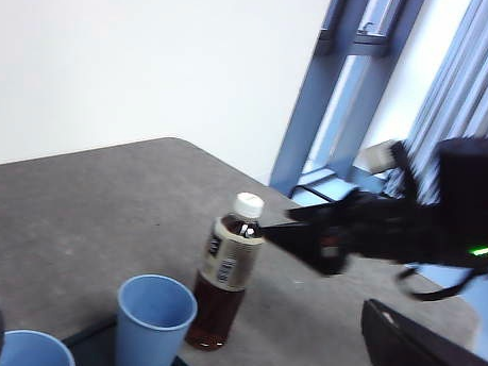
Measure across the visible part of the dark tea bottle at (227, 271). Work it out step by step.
Physical span ≈ 6.0 cm
Endpoints: (202, 264), (248, 278)
Span in pixels = √((248 - 202)² + (278 - 264)²) = 48 px
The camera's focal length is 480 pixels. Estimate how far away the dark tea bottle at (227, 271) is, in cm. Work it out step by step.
Distance = focal length · physical span / span in pixels = 480 · 6.0 / 48 = 60.0 cm
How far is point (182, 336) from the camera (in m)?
0.509
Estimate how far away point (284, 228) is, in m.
0.518
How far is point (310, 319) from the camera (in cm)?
74.4
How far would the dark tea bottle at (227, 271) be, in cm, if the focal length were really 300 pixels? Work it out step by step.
Distance = focal length · physical span / span in pixels = 300 · 6.0 / 48 = 37.5 cm
